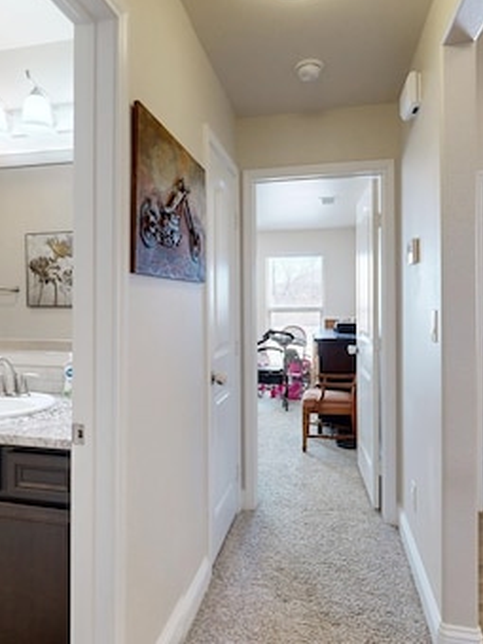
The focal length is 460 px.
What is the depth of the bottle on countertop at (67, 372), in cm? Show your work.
Edge pixels: (69, 352), (67, 396)
Actual size ~ 18.7 cm
Apparent size = sqrt((69 - 67)**2 + (396 - 352)**2) = 44 px
Depth = focal length * actual size / apparent size = 460 * 18.7 / 44 = 195.5 cm
